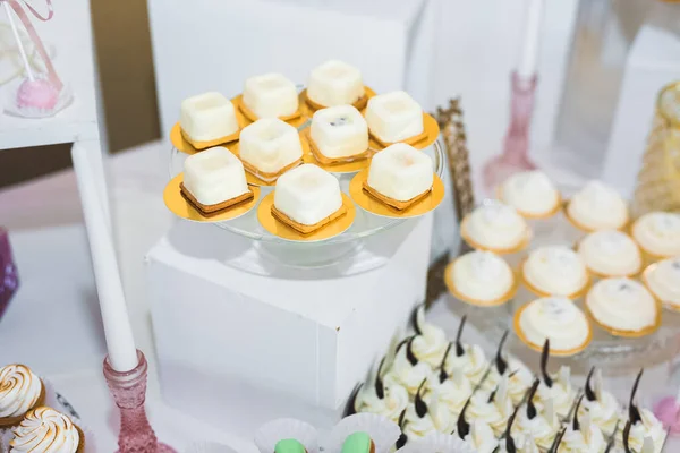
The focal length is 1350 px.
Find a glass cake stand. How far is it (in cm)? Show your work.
Location: (313, 248)
Edge pixels: (218, 225), (415, 221)
Size in the image = √((415 − 218)² + (225 − 221)²) = 197 px
Physical size ≈ 17.6 cm
Depth = focal length × physical size / size in the image = 1350 × 17.6 / 197 = 120.6 cm
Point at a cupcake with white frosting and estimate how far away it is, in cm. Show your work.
Location: (553, 325)
Edge pixels: (515, 316), (592, 335)
Size in the image = √((592 − 515)² + (335 − 316)²) = 79 px
Physical size ≈ 7.5 cm
Depth = focal length × physical size / size in the image = 1350 × 7.5 / 79 = 128.2 cm
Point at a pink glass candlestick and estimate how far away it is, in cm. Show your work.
Location: (515, 135)
Edge pixels: (493, 193), (532, 76)
Size in the image = √((532 − 493)² + (193 − 76)²) = 123 px
Physical size ≈ 14.3 cm
Depth = focal length × physical size / size in the image = 1350 × 14.3 / 123 = 157.0 cm
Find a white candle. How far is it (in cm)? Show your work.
Location: (105, 268)
Edge pixels: (76, 144), (126, 370)
Size in the image = √((126 − 76)² + (370 − 144)²) = 231 px
Physical size ≈ 18.2 cm
Depth = focal length × physical size / size in the image = 1350 × 18.2 / 231 = 106.4 cm
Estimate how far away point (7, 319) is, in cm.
134.8
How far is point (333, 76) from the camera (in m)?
1.244
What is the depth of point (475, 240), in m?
1.396
